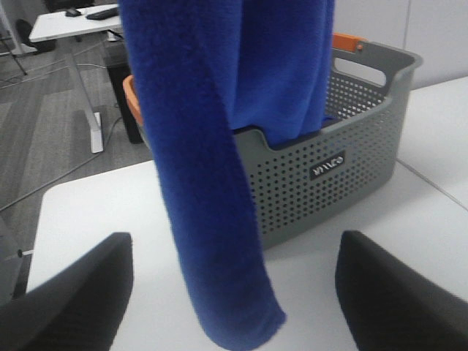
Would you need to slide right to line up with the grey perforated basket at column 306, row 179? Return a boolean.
true
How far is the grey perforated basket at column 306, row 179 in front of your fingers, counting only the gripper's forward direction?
31.0 centimeters
